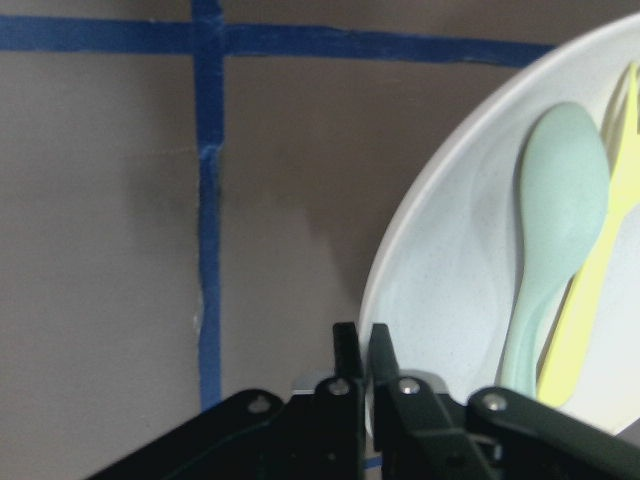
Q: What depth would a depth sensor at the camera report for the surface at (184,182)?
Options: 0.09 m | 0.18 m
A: 0.18 m
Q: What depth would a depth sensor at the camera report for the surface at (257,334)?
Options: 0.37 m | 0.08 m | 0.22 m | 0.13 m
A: 0.22 m
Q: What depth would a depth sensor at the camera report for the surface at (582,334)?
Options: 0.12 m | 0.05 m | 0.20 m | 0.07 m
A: 0.20 m
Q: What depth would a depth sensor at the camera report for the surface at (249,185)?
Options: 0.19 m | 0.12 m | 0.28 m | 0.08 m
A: 0.19 m
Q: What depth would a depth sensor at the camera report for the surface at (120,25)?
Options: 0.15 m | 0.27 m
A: 0.15 m
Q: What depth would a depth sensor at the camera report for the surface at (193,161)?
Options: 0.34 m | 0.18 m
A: 0.18 m
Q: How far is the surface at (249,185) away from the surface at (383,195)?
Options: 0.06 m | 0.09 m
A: 0.06 m
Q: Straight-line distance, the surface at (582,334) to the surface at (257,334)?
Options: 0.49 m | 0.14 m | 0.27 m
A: 0.14 m
